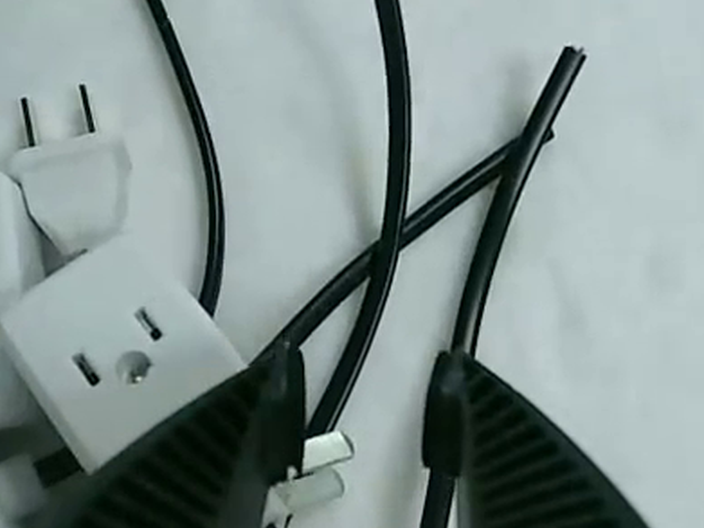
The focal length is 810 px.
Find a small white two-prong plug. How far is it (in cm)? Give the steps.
Location: (71, 190)
Edges: (23, 190), (121, 141)
Span in pixels = √((121 − 23)² + (190 − 141)²) = 110 px
Real span ≈ 2.2 cm
Depth = focal length × real span / span in pixels = 810 × 2.2 / 110 = 16.2 cm
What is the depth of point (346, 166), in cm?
18.5
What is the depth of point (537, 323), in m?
0.179
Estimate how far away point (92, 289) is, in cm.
14.4
